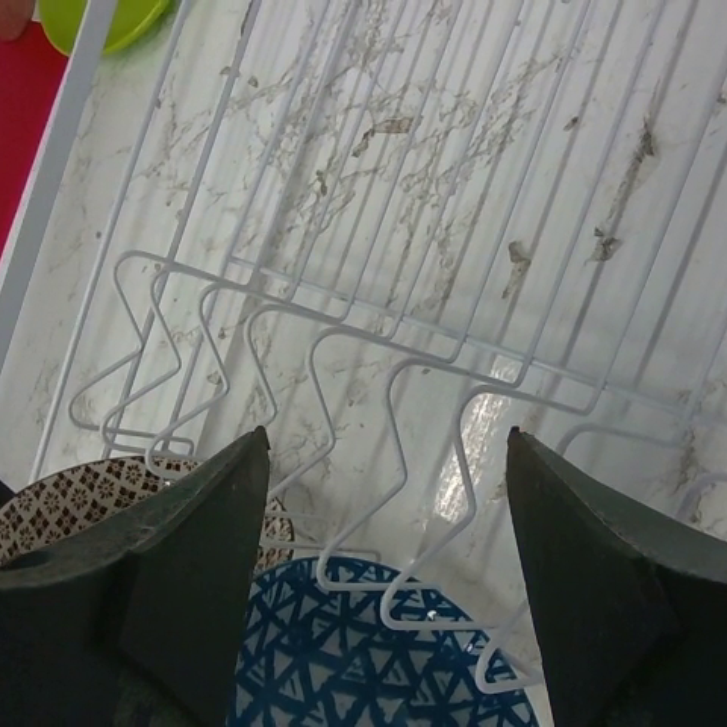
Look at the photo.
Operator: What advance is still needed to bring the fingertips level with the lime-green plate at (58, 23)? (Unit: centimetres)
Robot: 36.7 cm
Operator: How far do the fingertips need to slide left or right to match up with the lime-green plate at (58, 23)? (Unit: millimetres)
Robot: left 230 mm
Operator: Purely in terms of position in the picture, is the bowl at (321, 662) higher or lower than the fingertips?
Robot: lower
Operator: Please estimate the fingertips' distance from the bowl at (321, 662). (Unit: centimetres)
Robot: 12.5 cm
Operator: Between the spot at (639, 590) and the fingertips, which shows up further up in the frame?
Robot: the fingertips
